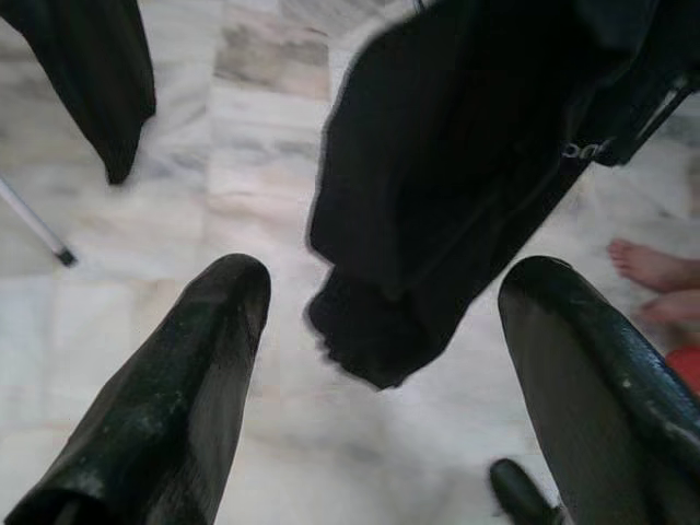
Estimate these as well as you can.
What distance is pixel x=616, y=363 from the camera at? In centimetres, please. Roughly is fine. ~6 centimetres
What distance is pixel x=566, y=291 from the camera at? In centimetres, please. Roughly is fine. ~8 centimetres
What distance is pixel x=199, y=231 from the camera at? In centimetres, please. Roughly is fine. ~90 centimetres
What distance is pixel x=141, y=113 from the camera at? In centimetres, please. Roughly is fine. ~98 centimetres
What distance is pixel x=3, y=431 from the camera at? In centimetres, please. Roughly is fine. ~71 centimetres
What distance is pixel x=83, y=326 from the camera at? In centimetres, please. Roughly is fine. ~80 centimetres
